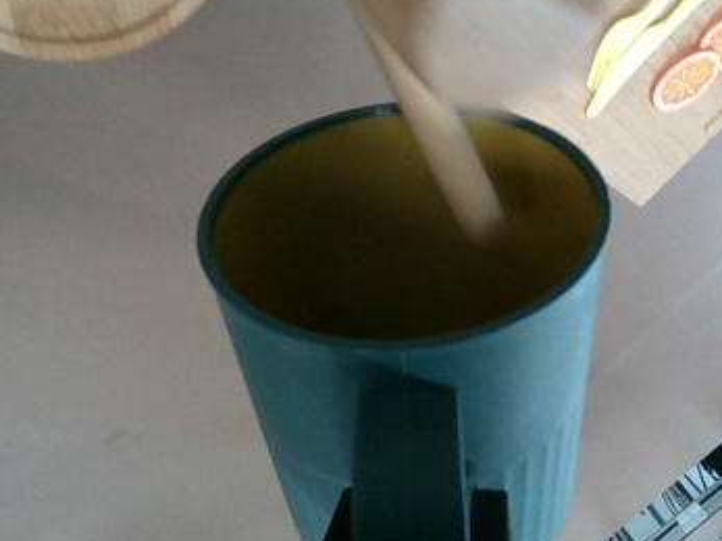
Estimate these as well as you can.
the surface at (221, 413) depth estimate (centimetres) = 65.2
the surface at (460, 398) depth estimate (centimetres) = 13.9
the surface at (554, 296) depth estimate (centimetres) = 13.8
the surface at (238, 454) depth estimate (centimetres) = 70.7
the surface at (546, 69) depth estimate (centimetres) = 11.2
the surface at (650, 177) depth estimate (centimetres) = 66.2
